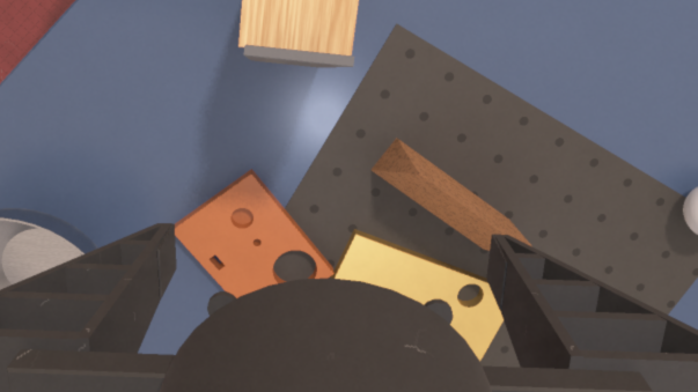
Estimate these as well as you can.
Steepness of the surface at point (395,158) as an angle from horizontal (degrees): 90°
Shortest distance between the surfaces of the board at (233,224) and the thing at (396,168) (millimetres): 88 millimeters
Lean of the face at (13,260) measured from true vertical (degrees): 90°
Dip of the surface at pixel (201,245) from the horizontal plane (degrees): 0°
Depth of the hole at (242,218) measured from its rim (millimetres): 10 millimeters
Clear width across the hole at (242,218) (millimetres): 21 millimeters
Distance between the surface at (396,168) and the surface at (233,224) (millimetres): 162 millimeters
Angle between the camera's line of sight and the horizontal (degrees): 67°
